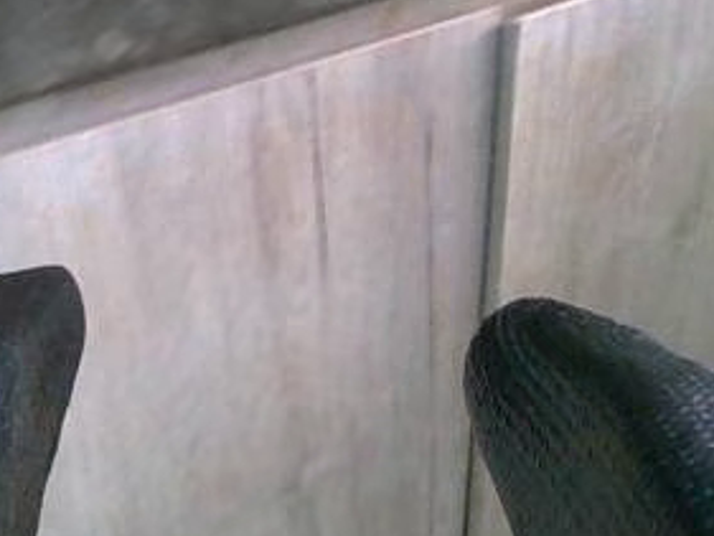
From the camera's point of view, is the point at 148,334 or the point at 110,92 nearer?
the point at 110,92

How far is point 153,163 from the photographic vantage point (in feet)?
1.032

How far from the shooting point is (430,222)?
39.2 centimetres

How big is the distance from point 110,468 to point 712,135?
0.902 feet

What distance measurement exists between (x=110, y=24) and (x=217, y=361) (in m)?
0.143

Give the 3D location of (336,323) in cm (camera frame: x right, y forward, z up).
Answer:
(-0.9, 39.8, -2.1)

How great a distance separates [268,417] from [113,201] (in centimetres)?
13.0

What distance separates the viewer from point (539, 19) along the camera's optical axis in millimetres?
356

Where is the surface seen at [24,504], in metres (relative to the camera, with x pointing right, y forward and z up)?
(-0.026, 0.078, -0.018)

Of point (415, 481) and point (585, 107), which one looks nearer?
point (585, 107)

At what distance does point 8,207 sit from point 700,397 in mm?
253

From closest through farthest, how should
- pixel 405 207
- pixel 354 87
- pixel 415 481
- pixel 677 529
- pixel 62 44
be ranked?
pixel 677 529, pixel 62 44, pixel 354 87, pixel 405 207, pixel 415 481

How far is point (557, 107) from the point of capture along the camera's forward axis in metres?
0.386

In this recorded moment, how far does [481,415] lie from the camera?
108 mm

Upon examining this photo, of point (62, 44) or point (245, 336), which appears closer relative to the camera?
point (62, 44)

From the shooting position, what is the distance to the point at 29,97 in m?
0.280

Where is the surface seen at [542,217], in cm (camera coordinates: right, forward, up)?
(7.0, 41.5, 2.0)

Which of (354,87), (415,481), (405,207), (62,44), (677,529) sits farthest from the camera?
(415,481)

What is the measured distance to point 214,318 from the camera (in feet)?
1.201

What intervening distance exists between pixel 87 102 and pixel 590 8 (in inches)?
7.03

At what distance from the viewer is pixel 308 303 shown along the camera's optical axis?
1.261 ft

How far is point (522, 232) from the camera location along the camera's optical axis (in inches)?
16.32

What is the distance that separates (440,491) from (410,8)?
0.250 metres
